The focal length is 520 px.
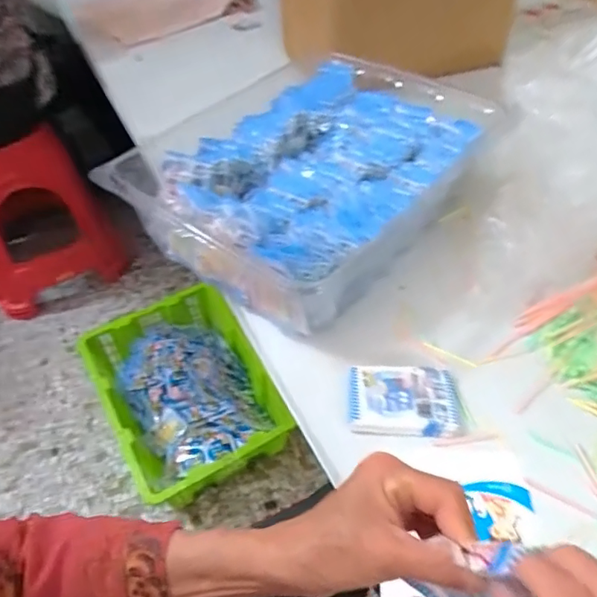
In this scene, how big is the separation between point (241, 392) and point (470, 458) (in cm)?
76.5

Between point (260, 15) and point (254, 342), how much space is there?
737mm

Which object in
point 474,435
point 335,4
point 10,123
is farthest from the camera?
point 10,123

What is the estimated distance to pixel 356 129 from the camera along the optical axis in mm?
751

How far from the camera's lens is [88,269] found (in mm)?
1481

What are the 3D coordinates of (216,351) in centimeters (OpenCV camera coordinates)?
(-19.8, 12.8, 126.0)

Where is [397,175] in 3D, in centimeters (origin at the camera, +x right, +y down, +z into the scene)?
(13.1, -16.2, 69.0)

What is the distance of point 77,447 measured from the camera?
1.195 metres

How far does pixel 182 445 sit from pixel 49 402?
37.2 cm

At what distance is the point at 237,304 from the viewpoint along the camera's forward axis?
0.640 metres

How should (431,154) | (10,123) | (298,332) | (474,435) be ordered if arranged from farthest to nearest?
1. (10,123)
2. (431,154)
3. (298,332)
4. (474,435)

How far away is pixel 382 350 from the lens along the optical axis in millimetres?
617

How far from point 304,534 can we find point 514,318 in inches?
16.70

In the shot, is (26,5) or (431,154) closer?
(431,154)

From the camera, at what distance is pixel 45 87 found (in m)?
1.105

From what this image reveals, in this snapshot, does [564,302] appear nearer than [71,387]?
Yes

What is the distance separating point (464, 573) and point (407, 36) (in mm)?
967

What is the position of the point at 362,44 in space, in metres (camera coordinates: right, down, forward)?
(0.124, -0.488, 1.006)

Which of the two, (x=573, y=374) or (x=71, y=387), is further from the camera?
(x=71, y=387)

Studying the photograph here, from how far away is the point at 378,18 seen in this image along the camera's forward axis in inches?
37.17

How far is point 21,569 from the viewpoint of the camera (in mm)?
334

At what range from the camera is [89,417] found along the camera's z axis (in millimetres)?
1240

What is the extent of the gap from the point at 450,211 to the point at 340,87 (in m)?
0.241
